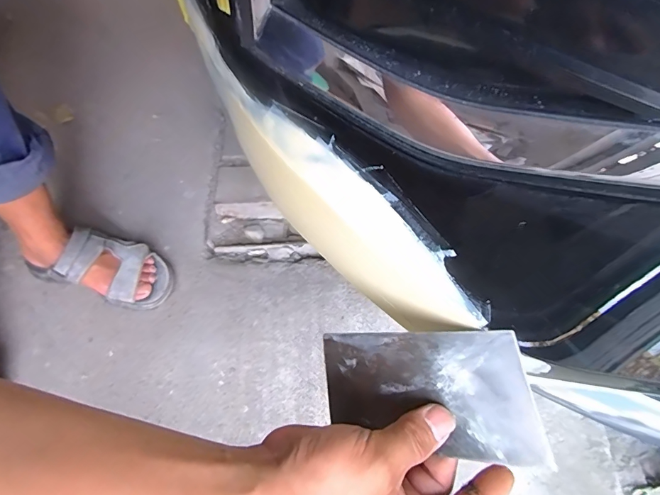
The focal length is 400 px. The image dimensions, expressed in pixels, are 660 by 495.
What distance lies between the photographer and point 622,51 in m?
0.17

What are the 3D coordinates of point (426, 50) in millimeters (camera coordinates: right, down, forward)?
(52, -106, 216)

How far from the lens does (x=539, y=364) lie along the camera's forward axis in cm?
23.1

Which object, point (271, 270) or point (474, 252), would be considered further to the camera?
point (271, 270)

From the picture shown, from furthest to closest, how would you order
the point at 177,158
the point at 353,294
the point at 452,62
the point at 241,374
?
the point at 177,158 → the point at 353,294 → the point at 241,374 → the point at 452,62

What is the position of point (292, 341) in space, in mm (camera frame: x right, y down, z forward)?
(-60, 152, 646)

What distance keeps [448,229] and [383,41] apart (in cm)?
11.4

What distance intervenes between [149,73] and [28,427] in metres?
1.04

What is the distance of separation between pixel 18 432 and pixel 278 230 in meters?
0.65

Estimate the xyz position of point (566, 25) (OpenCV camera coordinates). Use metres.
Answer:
(0.101, -0.095, 0.170)

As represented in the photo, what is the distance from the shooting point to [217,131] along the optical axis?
2.914ft

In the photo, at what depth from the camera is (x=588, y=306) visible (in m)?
0.21

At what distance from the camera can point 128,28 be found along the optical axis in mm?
1184

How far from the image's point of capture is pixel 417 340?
25.0 cm

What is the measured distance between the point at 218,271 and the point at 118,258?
0.16 meters

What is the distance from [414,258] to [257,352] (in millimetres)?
454

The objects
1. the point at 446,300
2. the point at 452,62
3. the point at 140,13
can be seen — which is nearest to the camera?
the point at 452,62

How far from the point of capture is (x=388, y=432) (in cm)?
21.5

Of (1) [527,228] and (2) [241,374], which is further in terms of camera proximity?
(2) [241,374]

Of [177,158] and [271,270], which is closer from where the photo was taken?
[271,270]

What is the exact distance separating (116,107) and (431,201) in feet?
3.07

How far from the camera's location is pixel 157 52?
1.10m

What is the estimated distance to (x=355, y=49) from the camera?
232mm
